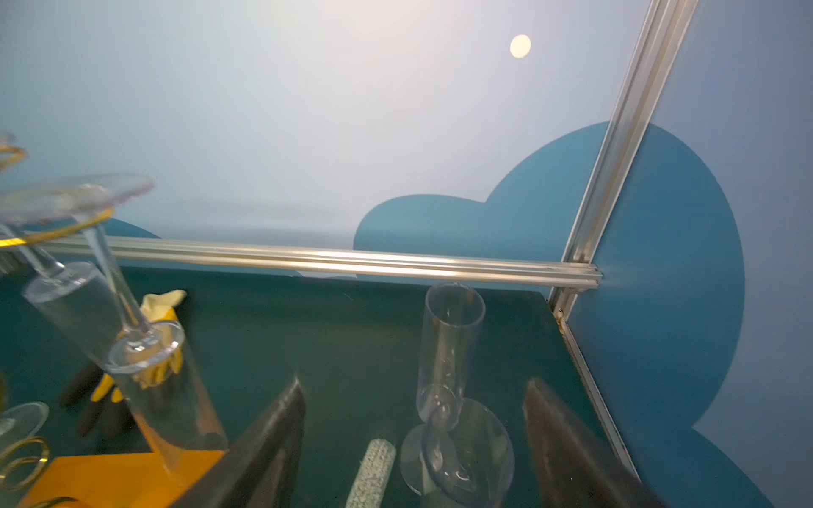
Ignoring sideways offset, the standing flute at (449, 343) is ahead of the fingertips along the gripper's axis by 10.4 centimetres.
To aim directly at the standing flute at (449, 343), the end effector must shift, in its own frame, down.
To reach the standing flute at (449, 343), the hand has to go right.
